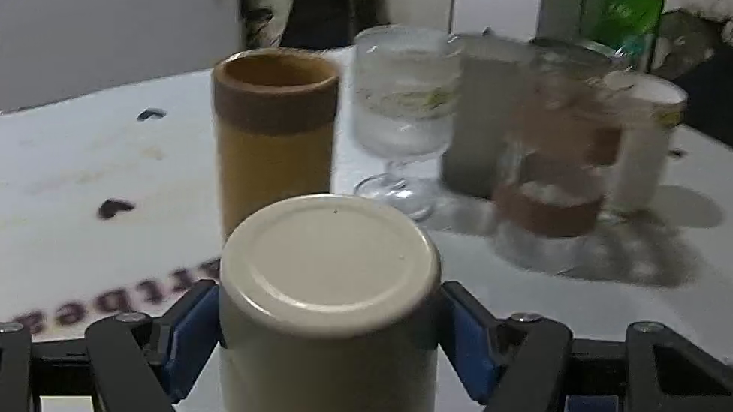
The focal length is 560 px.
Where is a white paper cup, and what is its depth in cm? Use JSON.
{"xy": [328, 299], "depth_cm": 11.3}
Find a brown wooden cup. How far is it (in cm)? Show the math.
Location: (274, 99)
Opposite edges: (218, 145), (334, 136)
Span in pixels = sqrt((334 - 218)^2 + (145 - 136)^2) = 116 px
Physical span ≈ 6.4 cm
Distance = focal length * physical span / span in pixels = 560 * 6.4 / 116 = 30.9 cm
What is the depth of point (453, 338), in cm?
12.0
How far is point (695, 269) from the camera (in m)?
0.34
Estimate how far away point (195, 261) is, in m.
0.34
